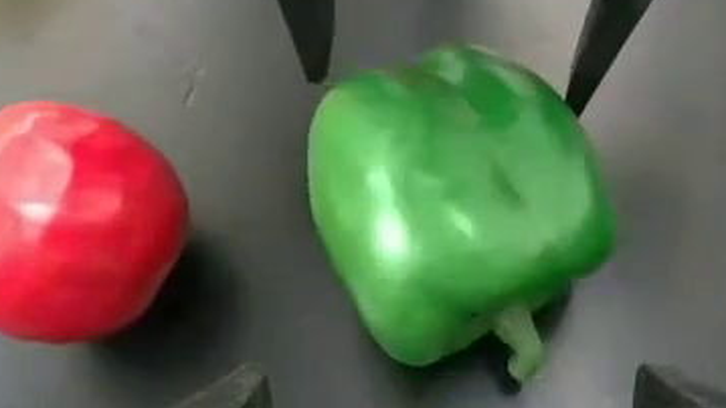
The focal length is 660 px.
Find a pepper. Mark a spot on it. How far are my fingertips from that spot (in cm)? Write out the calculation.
Where the fingertips would meet: at (456, 391), depth ≈ 11.0 cm
Pepper: at (464, 219), depth ≈ 14.7 cm
Ahead = object depth − fingertip depth = 14.7 − 11.0 = 3.7 cm
Right of the fingertips ≈ 0.5 cm
Down from the fingertips ≈ -3.2 cm
Distance = √(ahead² + right² + down²) = √(3.7² + 0.5² + (-3.2)²) = 4.9 cm
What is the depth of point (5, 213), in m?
0.16
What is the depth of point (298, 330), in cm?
21.0
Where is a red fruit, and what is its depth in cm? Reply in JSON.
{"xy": [55, 243], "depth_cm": 16.4}
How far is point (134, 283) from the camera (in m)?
0.18
